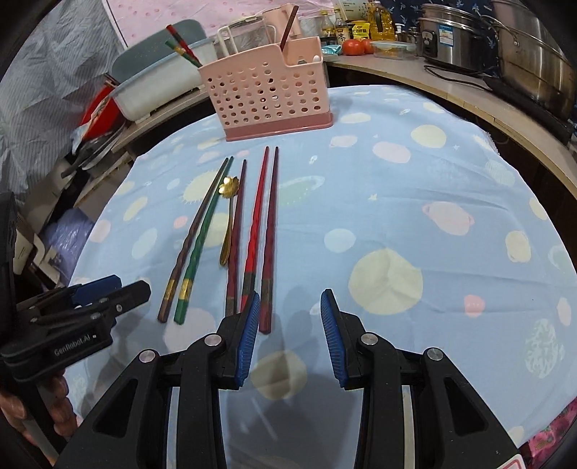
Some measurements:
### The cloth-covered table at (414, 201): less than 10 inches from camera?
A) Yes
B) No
A)

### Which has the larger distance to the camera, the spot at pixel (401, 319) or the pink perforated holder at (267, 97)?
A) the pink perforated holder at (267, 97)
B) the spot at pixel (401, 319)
A)

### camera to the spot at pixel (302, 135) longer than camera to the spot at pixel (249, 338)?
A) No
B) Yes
B)

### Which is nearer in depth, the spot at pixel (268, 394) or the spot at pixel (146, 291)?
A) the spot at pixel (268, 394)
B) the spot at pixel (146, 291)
A)

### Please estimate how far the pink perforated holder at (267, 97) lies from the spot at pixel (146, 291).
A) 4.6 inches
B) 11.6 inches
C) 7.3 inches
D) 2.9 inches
B)

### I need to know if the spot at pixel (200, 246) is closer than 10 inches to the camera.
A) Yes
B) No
A)

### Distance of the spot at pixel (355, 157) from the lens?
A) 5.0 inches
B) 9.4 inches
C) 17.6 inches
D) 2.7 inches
B)

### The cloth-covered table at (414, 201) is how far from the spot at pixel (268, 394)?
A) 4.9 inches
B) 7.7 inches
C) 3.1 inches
B)

